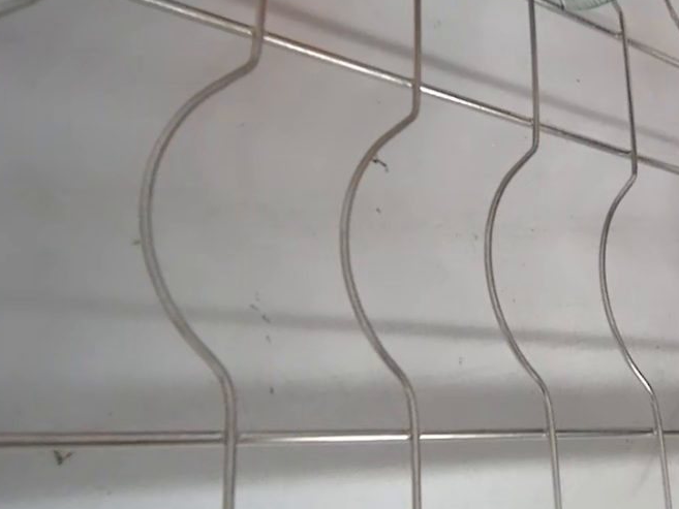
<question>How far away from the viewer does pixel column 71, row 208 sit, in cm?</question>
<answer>18.7 centimeters, roughly.</answer>
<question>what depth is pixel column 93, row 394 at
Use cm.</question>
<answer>Its depth is about 18.0 centimeters.</answer>
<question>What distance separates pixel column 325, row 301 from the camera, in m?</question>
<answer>Close to 0.201 meters.</answer>
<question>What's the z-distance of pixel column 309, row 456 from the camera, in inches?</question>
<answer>Maybe 7.5 inches.</answer>
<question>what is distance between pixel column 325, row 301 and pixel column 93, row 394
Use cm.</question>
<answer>About 5.5 centimeters, straight-line.</answer>
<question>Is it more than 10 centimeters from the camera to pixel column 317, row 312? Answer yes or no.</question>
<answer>Yes.</answer>
